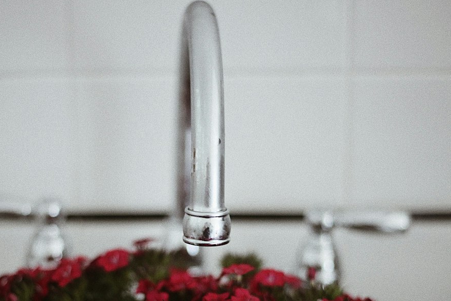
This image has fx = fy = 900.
I'm wondering how far the faucet handle @ (324, 242) is from the chrome faucet @ (201, 135). Use inches. Round it.
=> 10 inches
Report the depth value at the faucet handle @ (324, 242). Use inches. Round it.
=> 32 inches
dist the point at (96, 89) to the silver faucet handle lever @ (373, 221)? Use inches. Round it.
=> 12 inches
For this image, determine the depth of the silver faucet handle lever @ (373, 221). Use inches. Round it.
=> 31 inches
